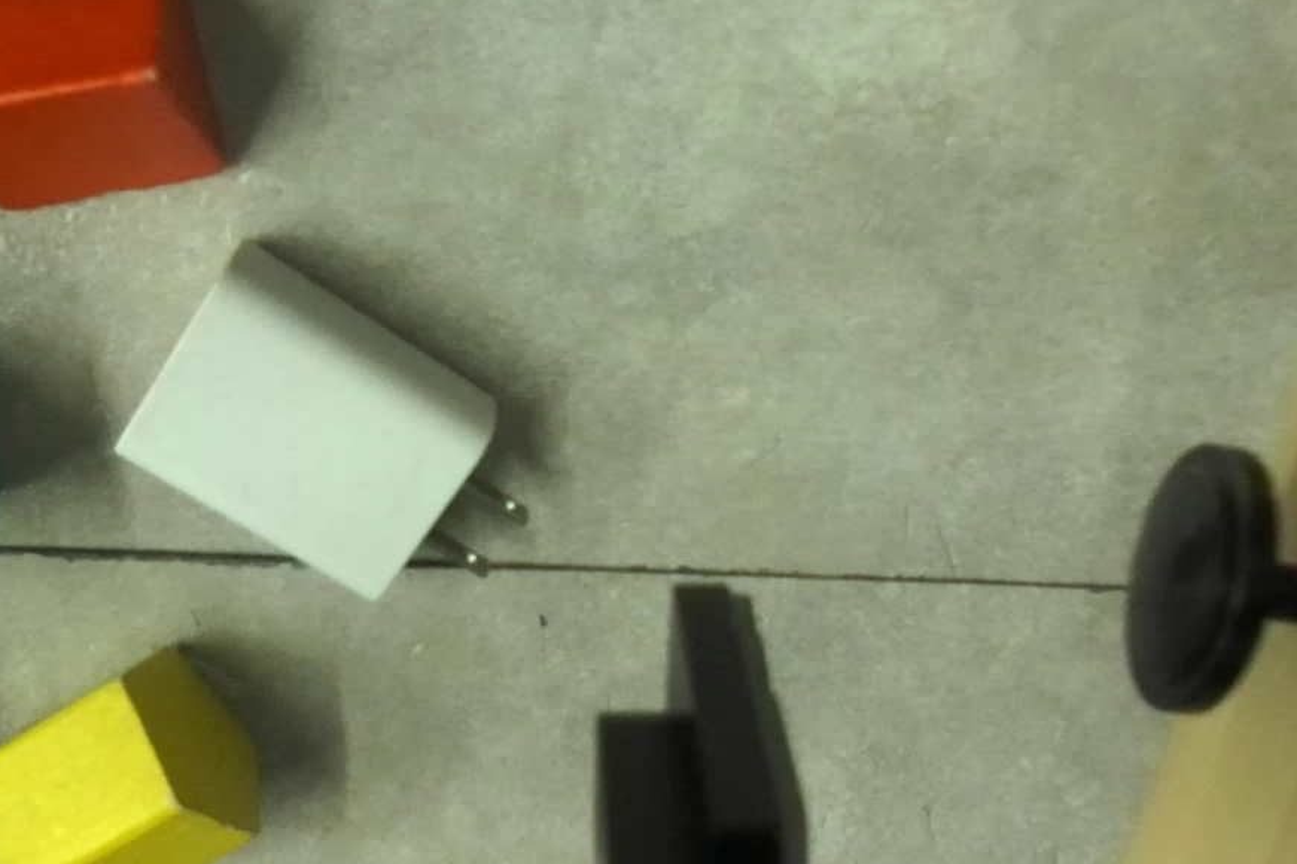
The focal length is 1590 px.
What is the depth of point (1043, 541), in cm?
30.5
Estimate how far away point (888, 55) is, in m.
0.264
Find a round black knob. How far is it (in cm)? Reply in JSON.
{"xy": [1236, 598], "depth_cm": 17.0}
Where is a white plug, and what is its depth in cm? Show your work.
Location: (313, 431)
Opposite edges: (178, 344), (448, 509)
Span in the image = √((448 - 178)² + (509 - 344)²) = 316 px
Real span ≈ 5.2 cm
Depth = focal length × real span / span in the image = 1590 × 5.2 / 316 = 26.2 cm
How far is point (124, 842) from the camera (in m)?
0.285
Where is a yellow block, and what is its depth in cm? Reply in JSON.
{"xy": [113, 799], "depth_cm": 28.5}
